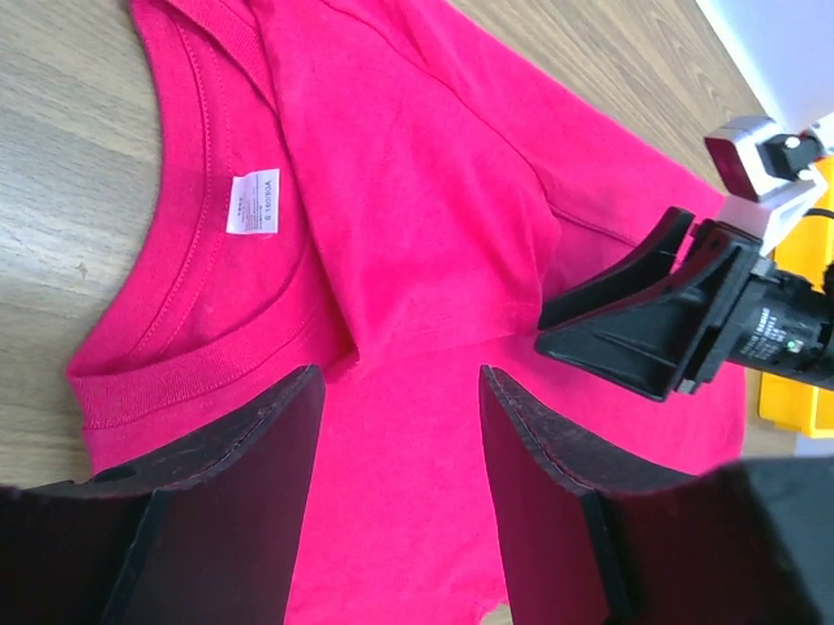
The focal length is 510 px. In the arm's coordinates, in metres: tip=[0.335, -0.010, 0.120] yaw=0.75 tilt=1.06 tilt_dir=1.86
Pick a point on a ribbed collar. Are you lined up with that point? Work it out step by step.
Ribbed collar: pixel (194, 275)
Spot straight below the gripper: (265, 357)
Gap right in the image ~ -0.031 m
Gap up in the image ~ 0.036 m
Image right, in the arm's axes = (cos(yaw), sin(yaw)) = (cos(0.75), sin(0.75)) = (0.732, 0.682)
Image up, in the arm's axes = (-sin(yaw), cos(yaw)) = (-0.682, 0.732)
Move = gap right * image right + gap up * image up = -0.031 * (0.732, 0.682) + 0.036 * (-0.682, 0.732) = (-0.047, 0.005) m
Goal = tip + move = (0.335, -0.010) + (-0.047, 0.005) = (0.288, -0.005) m
Distance to move = sqrt((-0.047)**2 + 0.005**2) = 0.047 m
Lined up (within 0.02 m)? 0.047 >= 0.02, so no
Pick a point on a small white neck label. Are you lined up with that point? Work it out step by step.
Small white neck label: pixel (252, 202)
Spot straight below the gripper: (265, 357)
Gap right in the image ~ -0.014 m
Gap up in the image ~ 0.065 m
Image right, in the arm's axes = (cos(yaw), sin(yaw)) = (cos(0.75), sin(0.75)) = (0.732, 0.682)
Image up, in the arm's axes = (-sin(yaw), cos(yaw)) = (-0.682, 0.732)
Move = gap right * image right + gap up * image up = -0.014 * (0.732, 0.682) + 0.065 * (-0.682, 0.732) = (-0.055, 0.038) m
Goal = tip + move = (0.335, -0.010) + (-0.055, 0.038) = (0.280, 0.028) m
Distance to move = sqrt((-0.055)**2 + 0.038**2) = 0.067 m
Lined up (within 0.02 m)? 0.067 >= 0.02, so no
